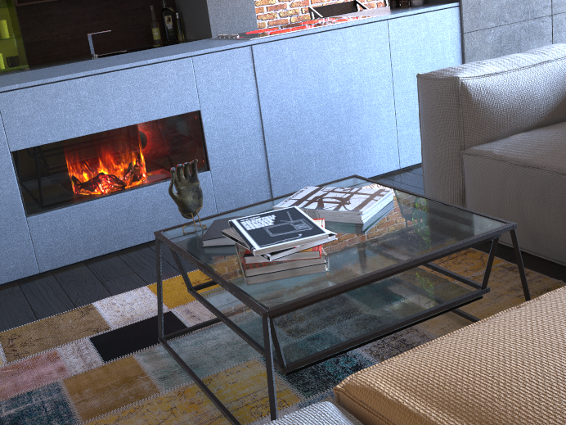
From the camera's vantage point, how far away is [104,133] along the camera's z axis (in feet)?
10.5

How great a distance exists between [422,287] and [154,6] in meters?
4.76

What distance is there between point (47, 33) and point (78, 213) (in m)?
3.14

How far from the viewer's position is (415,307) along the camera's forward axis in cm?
203

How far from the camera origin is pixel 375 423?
1.32m

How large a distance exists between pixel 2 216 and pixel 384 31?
2.10 m

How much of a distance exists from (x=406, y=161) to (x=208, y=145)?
119cm

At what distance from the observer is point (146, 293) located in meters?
2.83

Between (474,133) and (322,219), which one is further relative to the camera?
(474,133)

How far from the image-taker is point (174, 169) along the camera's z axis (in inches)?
84.2

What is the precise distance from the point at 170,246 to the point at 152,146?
129 cm

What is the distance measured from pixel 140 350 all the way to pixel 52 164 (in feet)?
3.69

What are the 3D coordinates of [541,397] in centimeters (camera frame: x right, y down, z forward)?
(42, 30, 120)

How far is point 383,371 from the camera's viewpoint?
1.42m

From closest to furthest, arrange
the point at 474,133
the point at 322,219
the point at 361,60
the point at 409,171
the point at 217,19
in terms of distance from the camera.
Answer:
the point at 322,219, the point at 474,133, the point at 361,60, the point at 409,171, the point at 217,19

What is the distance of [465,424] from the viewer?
1195 millimetres

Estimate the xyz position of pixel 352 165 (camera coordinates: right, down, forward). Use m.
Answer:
(0.37, -0.25, 3.87)

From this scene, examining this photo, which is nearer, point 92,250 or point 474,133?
point 474,133

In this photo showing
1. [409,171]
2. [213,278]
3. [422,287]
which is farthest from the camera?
[409,171]

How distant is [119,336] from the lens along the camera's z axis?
2.50 m

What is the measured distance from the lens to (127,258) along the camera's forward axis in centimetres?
327

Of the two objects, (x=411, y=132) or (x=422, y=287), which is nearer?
(x=422, y=287)

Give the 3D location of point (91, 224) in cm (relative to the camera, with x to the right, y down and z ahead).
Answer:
(-87, 6, 325)
